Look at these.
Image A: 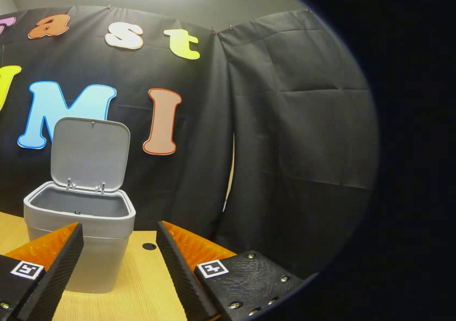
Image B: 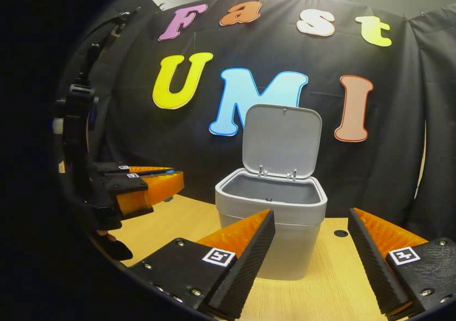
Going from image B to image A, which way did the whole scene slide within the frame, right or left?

left

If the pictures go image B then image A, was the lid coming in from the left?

no

